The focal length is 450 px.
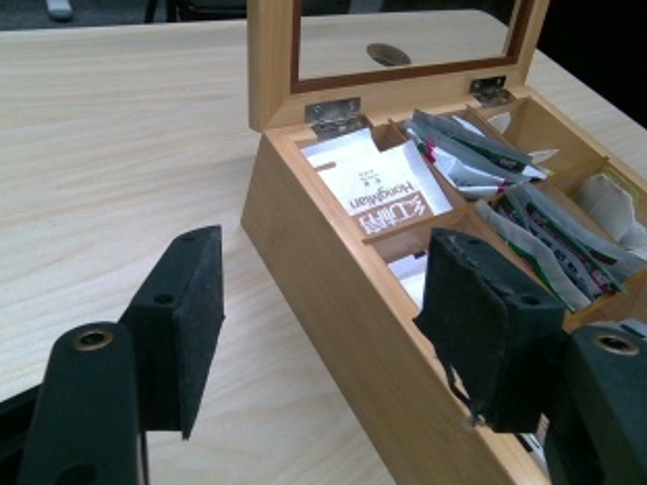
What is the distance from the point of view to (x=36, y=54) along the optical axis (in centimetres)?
32.6

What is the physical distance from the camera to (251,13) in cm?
20.4

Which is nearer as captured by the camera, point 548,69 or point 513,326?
point 513,326

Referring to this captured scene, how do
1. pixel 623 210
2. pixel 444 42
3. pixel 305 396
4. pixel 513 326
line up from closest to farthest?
pixel 513 326, pixel 305 396, pixel 623 210, pixel 444 42

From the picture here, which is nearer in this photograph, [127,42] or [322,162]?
[322,162]

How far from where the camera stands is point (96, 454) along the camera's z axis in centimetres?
4.6

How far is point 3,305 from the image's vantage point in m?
0.207

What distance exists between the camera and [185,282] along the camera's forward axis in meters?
0.077

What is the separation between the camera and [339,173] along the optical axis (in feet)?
0.775

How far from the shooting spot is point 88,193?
0.261 m

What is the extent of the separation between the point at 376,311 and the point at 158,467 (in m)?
0.114

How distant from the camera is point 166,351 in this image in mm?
71

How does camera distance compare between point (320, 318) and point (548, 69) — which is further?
point (548, 69)

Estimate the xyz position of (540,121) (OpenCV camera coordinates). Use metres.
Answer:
(0.155, -0.087, 0.335)

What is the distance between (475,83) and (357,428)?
233mm

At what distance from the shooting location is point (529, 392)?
79mm

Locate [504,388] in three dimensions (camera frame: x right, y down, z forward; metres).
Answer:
(0.031, 0.025, 0.079)

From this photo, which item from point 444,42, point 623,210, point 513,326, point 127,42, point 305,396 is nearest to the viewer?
point 513,326

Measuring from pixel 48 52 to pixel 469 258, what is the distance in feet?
1.225

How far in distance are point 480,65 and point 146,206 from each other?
238 millimetres

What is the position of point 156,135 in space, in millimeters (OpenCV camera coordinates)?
(-118, -75, 308)

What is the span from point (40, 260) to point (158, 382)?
0.198 meters
